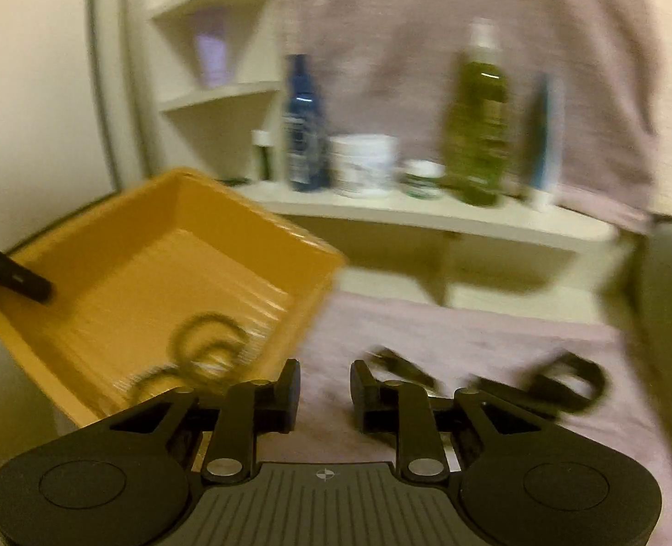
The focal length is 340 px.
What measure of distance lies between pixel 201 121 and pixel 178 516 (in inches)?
18.99

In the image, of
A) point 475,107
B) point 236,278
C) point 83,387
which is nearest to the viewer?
point 83,387

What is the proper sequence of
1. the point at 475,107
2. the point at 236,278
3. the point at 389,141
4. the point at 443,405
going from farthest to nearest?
the point at 236,278 → the point at 389,141 → the point at 475,107 → the point at 443,405

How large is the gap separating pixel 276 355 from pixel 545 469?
20.3 cm

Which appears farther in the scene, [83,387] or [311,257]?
[311,257]

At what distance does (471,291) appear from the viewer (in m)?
0.362

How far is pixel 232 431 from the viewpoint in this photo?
66mm

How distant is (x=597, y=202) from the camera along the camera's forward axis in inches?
10.97

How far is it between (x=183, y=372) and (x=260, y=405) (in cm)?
20.1

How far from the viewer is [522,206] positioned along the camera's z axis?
306mm

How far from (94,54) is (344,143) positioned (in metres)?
0.503

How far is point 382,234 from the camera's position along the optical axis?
424 millimetres

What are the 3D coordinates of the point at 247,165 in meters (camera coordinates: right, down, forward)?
(-0.123, -0.152, 0.458)

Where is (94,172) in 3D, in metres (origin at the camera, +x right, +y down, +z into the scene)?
(-0.413, -0.179, 0.472)

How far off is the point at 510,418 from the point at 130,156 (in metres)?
0.611

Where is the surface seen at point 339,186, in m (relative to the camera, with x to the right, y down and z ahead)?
(0.004, -0.089, 0.348)

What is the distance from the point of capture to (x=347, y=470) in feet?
0.185

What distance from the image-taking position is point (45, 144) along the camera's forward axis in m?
0.371

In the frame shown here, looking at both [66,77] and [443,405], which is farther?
[66,77]

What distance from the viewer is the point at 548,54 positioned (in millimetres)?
238

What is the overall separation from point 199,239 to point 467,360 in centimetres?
30.6

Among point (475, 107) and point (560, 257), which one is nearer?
point (475, 107)

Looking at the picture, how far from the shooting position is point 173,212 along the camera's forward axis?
0.350 metres
